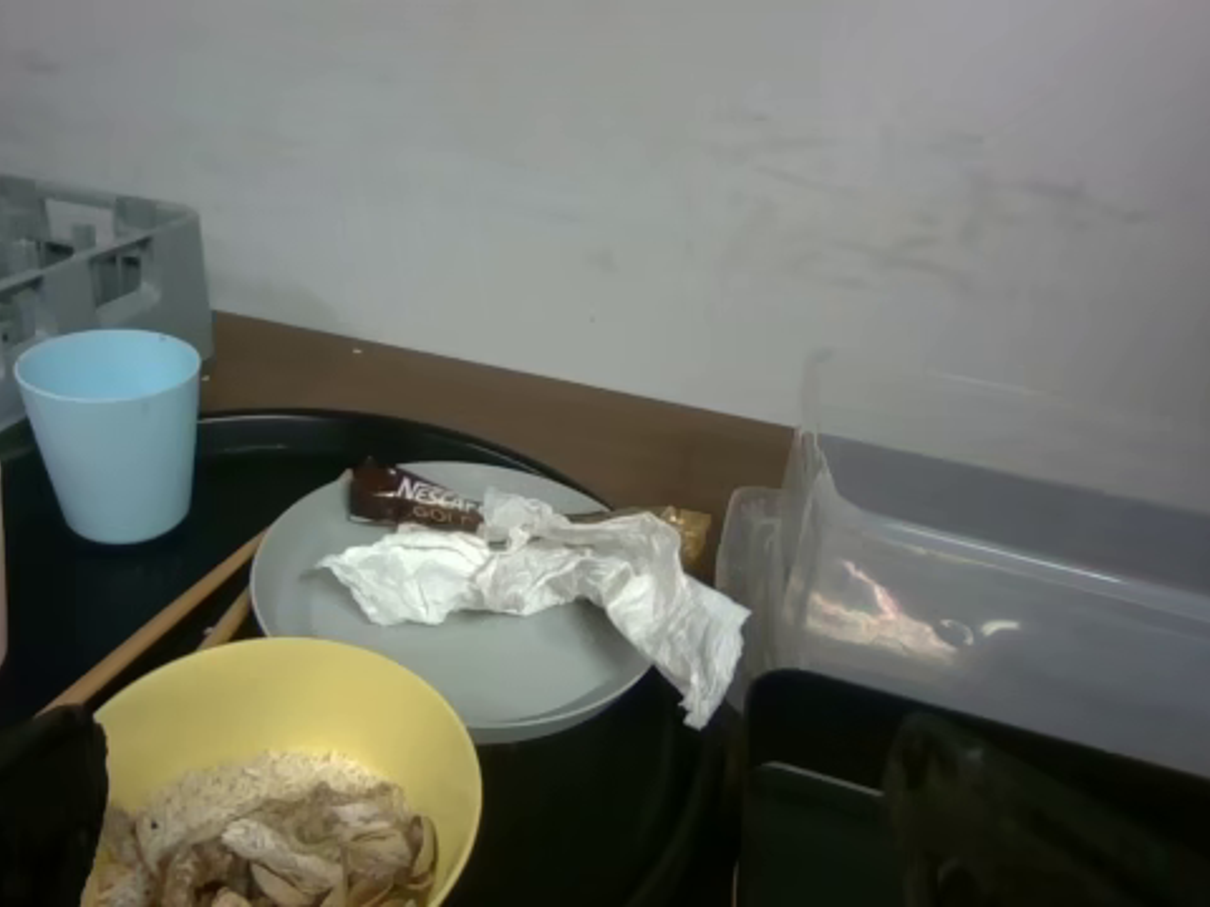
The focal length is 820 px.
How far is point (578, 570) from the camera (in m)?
0.347
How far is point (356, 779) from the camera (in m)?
0.277
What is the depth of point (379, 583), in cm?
36.0
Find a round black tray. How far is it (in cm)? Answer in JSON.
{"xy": [596, 792], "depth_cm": 29.6}
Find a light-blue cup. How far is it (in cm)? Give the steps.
Position in the image: (104, 379)
Opposite edges: (108, 331), (108, 542)
Span in pixels = 542 - 331 = 211 px
Actual span: about 10.3 cm
Distance from the camera = focal length * actual span / span in pixels = 820 * 10.3 / 211 = 40.0 cm
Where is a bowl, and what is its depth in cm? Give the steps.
Position in the image: (255, 696)
Opposite edges: (122, 691), (481, 802)
Span in pixels = sqrt((481 - 122)^2 + (802 - 691)^2) = 376 px
Actual span: about 11.7 cm
Distance from the camera = focal length * actual span / span in pixels = 820 * 11.7 / 376 = 25.5 cm
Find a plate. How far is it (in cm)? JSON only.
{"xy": [530, 671], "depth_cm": 34.6}
